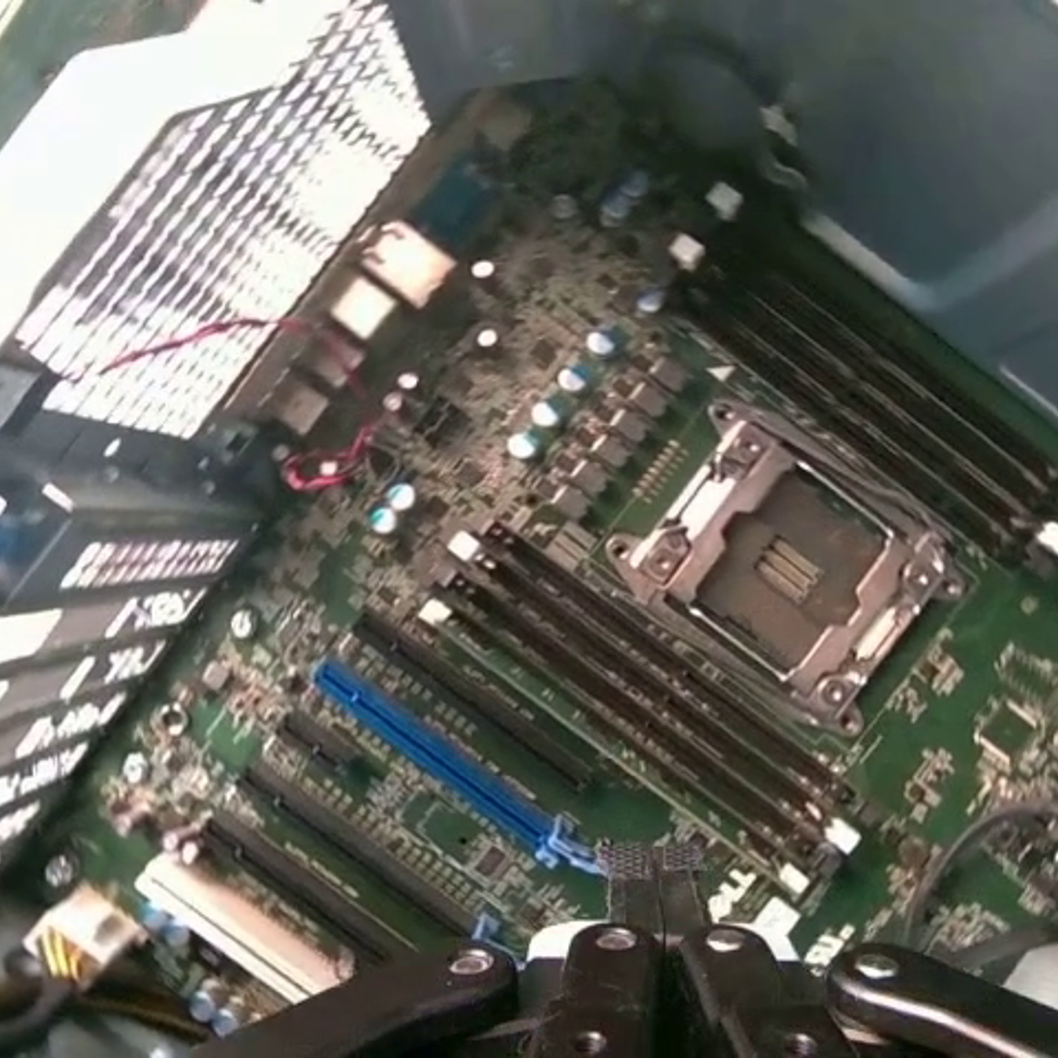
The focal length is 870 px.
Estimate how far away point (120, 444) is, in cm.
21.3
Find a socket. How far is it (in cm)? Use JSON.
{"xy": [779, 563], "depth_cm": 28.5}
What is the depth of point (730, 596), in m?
0.283
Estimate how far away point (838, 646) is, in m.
0.280
